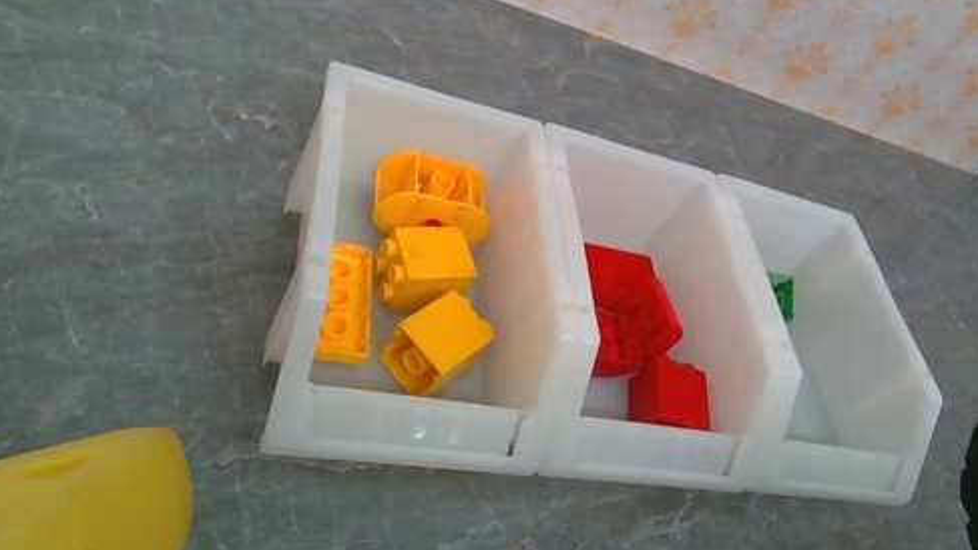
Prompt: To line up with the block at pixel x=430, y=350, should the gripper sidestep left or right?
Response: left

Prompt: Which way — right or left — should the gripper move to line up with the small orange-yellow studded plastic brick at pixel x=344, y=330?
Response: left

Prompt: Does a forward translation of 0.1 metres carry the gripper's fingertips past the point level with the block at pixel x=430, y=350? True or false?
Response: false

